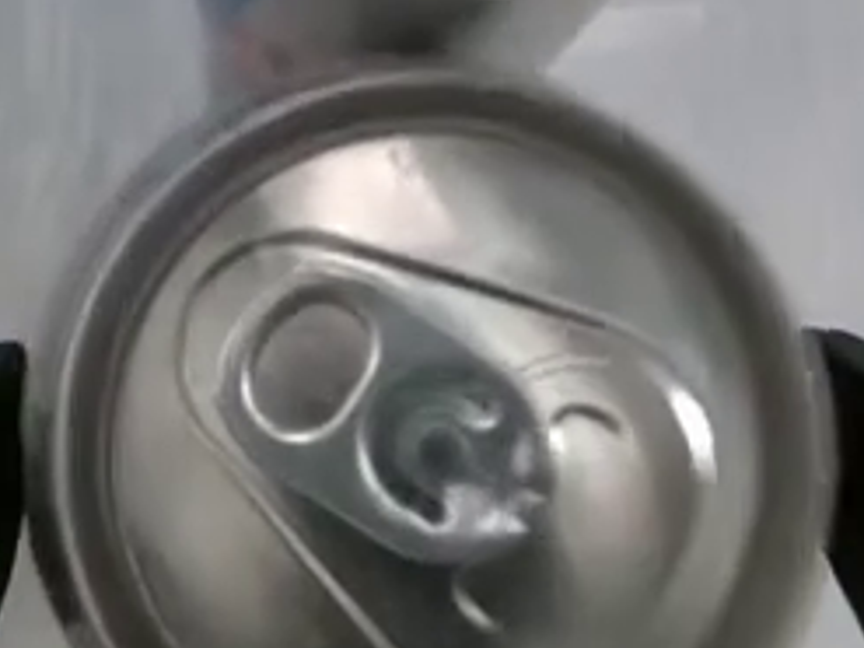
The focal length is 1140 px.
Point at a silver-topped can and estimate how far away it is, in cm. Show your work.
Position in the image: (432, 432)
Opposite edges: (29, 457), (830, 457)
Size in pixels = 830 - 29 = 801 px
Actual size ≈ 6.2 cm
Distance from the camera = focal length * actual size / size in pixels = 1140 * 6.2 / 801 = 8.8 cm
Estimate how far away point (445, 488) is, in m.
0.09
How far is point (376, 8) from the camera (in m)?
0.10
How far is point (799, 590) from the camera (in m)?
0.09
